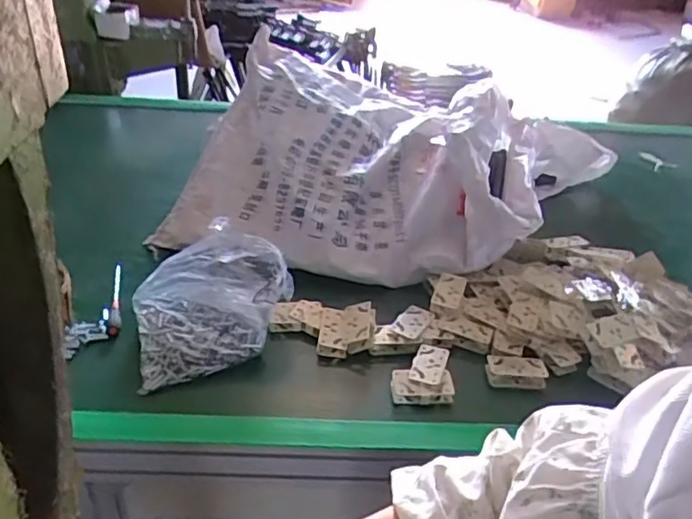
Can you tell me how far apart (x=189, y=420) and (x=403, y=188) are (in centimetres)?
59.0

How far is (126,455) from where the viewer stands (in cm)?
73.3

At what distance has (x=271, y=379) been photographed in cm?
86.8

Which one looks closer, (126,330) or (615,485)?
(615,485)

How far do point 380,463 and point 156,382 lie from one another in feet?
1.013

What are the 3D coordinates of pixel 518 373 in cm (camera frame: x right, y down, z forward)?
(23.8, 15.8, 84.4)

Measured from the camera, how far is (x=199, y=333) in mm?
837

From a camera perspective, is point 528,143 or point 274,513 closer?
point 274,513

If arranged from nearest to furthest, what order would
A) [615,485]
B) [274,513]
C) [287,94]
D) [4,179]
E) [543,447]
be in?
[4,179] → [615,485] → [543,447] → [274,513] → [287,94]

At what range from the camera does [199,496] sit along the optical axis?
2.652ft

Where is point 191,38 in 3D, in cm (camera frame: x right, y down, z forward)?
(-53.3, -76.2, 211.3)

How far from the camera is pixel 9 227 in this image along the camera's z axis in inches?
7.97

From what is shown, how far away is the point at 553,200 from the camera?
4.357 feet

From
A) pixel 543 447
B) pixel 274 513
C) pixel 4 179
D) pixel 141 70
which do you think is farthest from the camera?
pixel 141 70

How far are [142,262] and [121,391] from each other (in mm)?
324

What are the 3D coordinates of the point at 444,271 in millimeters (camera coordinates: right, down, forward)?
(162, 20, 1001)

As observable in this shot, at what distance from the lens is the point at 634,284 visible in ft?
3.239

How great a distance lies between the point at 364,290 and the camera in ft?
3.286

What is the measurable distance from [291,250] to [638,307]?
1.798 ft

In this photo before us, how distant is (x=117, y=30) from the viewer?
192.0 cm

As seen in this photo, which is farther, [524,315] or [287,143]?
[287,143]

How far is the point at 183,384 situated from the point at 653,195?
1.137 metres

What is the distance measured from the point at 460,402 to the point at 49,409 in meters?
0.652
